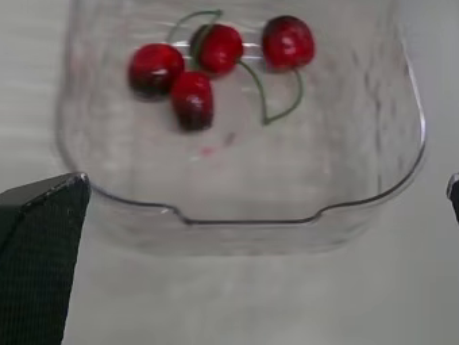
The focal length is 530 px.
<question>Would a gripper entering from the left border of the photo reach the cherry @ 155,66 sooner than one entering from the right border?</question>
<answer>yes</answer>
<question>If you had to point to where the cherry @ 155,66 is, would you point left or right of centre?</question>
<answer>left</answer>
